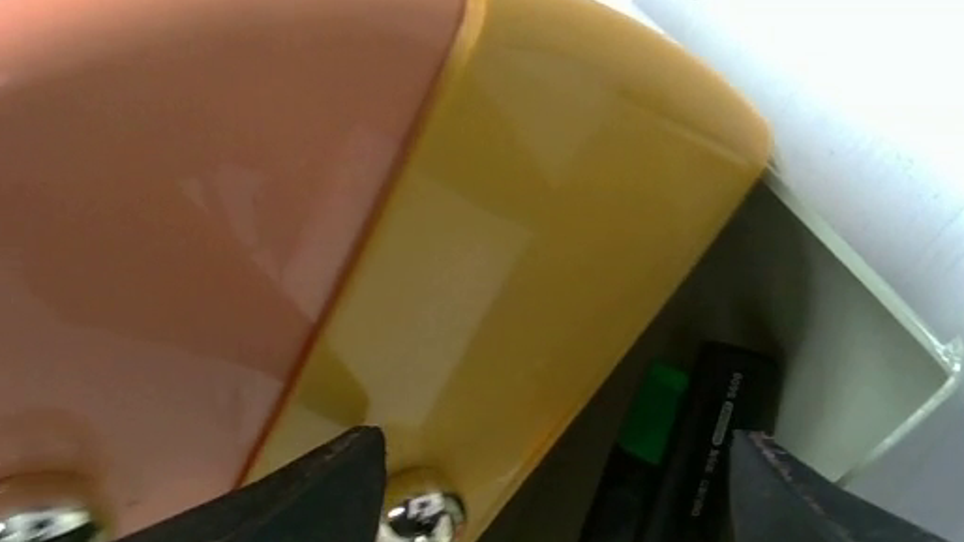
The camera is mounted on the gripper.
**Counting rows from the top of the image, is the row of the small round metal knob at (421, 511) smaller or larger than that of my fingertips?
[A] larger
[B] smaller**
A

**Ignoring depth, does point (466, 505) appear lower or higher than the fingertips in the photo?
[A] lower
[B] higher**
A

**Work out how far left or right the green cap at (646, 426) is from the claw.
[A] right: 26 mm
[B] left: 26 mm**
A

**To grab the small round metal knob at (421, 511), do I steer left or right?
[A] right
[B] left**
B

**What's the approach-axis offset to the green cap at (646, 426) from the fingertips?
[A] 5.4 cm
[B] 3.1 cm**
A

